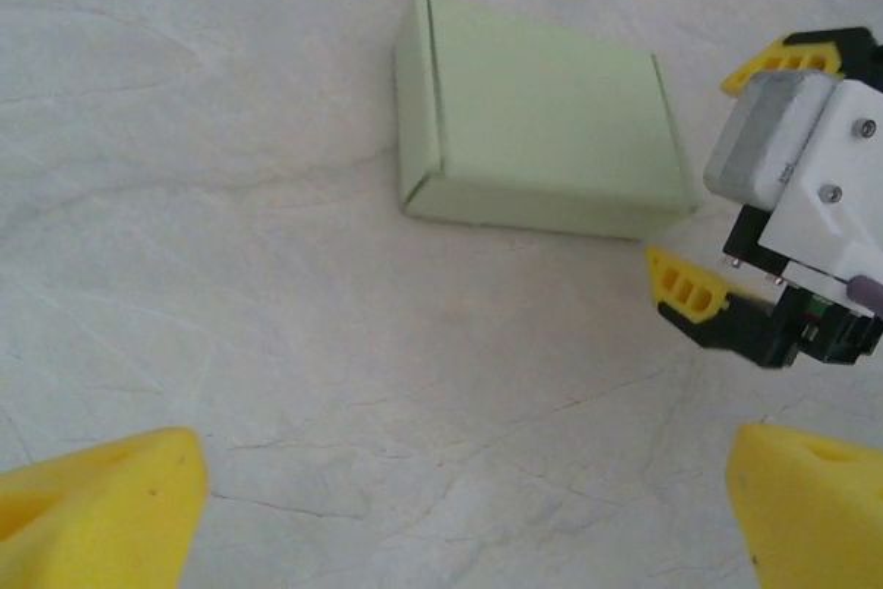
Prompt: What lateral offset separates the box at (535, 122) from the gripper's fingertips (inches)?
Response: right 1.4 inches

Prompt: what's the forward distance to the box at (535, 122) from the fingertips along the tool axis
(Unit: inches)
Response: around 7.8 inches

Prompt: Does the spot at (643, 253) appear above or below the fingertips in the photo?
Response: above

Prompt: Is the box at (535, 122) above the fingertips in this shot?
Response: yes

